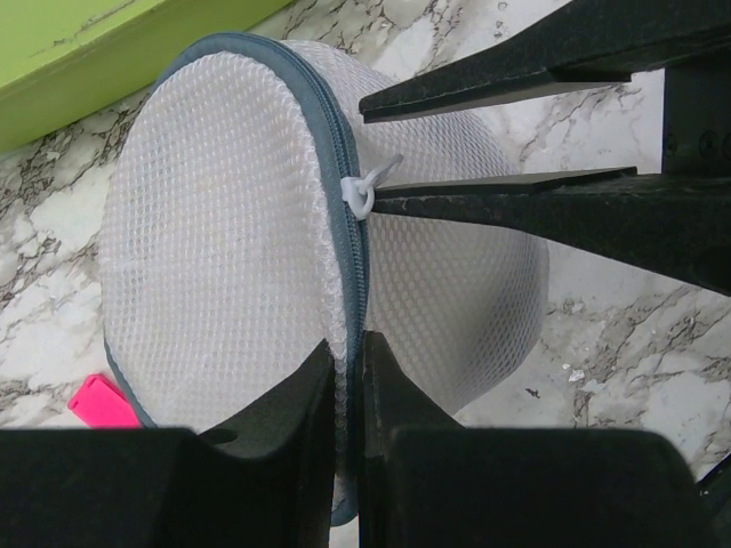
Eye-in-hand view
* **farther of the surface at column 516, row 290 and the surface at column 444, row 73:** surface at column 516, row 290
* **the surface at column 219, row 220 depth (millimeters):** 162
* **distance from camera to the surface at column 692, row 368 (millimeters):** 265
